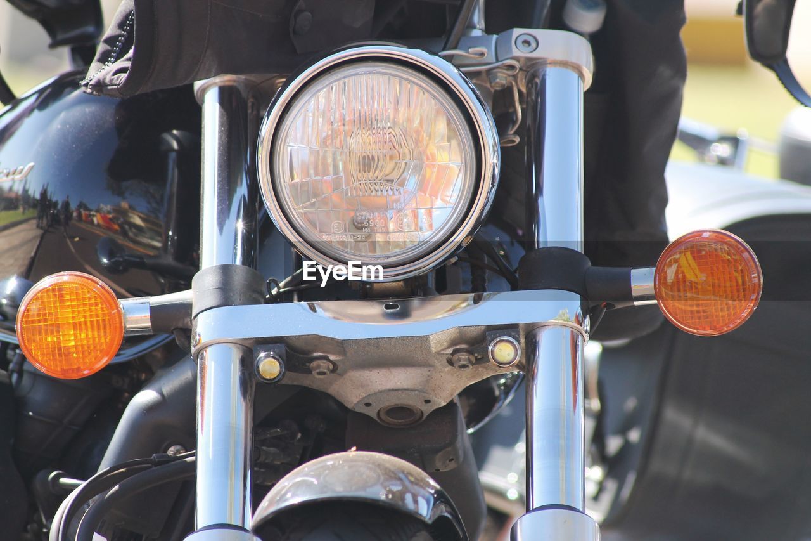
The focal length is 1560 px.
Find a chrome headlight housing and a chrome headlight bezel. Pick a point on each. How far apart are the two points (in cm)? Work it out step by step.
Chrome headlight housing: pixel (379, 159), depth ≈ 120.4 cm
Chrome headlight bezel: pixel (446, 84), depth ≈ 118.8 cm
Difference in the image plane ≈ 7.6 cm
Depth difference = 120.4 − 118.8 = 1.6 cm
Distance = √(difference in the image plane² + depth difference²) = √(7.6² + 1.6²) = 7.8 cm
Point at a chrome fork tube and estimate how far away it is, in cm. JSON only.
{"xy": [225, 358], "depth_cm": 120.3}
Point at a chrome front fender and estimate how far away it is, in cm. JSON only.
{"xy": [361, 488], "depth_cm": 116.3}
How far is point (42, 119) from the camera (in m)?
1.60
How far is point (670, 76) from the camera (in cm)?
148.8
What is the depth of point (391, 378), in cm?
124.3
